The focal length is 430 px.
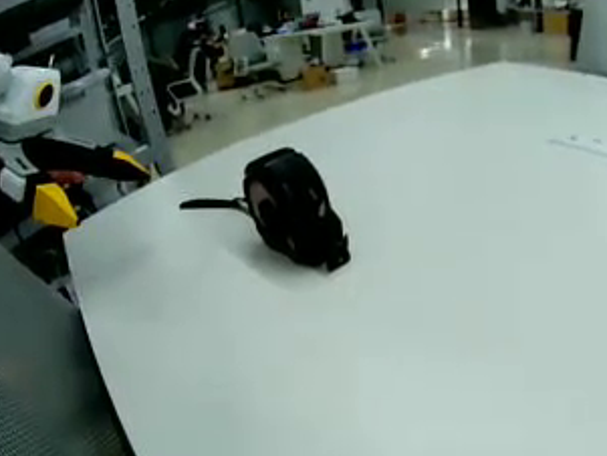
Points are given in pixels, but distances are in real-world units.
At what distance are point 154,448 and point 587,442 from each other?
0.239 meters

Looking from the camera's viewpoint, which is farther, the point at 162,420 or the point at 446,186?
the point at 446,186

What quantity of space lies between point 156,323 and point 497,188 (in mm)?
332

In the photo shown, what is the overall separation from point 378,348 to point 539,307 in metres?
0.109

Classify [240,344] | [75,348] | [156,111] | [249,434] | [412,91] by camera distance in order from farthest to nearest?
[156,111], [412,91], [75,348], [240,344], [249,434]

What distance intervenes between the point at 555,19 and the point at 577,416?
20.133 feet

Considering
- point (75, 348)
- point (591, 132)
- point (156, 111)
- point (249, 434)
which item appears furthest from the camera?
point (156, 111)

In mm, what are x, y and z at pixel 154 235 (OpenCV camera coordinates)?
(-178, 6, 487)

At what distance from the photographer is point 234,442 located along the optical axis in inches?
8.37

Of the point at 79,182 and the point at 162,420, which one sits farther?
the point at 79,182

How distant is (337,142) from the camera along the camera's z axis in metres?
0.597

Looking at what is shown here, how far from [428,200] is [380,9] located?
604.7cm

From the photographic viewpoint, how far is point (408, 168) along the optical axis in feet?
1.514

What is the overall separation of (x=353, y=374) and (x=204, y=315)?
0.434 feet

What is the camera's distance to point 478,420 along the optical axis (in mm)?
187

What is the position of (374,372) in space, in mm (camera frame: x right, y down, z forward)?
(39, 83, 234)

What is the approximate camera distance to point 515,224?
326 millimetres

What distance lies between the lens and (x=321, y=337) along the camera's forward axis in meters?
0.268

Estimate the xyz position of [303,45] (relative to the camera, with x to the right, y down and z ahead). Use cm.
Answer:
(-8.3, -221.0, 488.2)

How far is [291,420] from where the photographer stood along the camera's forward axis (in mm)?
218

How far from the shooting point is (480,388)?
0.670 feet

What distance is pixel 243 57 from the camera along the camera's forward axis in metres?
5.265
